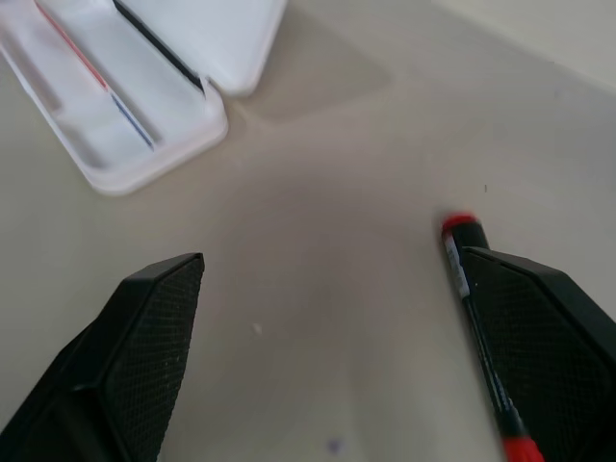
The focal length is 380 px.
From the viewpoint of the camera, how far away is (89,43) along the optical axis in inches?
11.11

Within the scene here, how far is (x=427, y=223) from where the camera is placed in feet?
0.651

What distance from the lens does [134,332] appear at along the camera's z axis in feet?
0.206

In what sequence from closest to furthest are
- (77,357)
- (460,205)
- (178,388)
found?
(77,357), (178,388), (460,205)

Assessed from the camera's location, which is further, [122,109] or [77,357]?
[122,109]

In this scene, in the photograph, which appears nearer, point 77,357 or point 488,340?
point 77,357

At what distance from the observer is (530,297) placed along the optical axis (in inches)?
2.85

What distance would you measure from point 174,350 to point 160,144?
159 mm

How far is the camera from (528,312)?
0.238 feet

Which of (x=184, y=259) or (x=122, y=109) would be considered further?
(x=122, y=109)

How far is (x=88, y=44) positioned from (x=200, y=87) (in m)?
0.111

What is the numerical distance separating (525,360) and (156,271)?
0.077 m

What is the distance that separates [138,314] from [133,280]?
1.1 centimetres

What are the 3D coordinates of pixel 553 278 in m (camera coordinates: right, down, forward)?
(0.048, 0.009, 0.072)

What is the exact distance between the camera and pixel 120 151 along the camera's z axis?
0.748 feet

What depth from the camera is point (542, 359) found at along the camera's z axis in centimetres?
6.9

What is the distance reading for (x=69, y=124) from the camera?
24.0 cm

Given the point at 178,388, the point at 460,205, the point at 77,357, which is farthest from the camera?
the point at 460,205

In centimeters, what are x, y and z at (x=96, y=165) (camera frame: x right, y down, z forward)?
(-12.2, -3.8, 22.4)

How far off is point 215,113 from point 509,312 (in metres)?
0.196

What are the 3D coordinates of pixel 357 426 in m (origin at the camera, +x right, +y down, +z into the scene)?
(0.020, 0.074, 0.142)

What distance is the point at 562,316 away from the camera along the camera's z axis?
65mm

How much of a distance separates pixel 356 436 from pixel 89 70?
0.934 ft
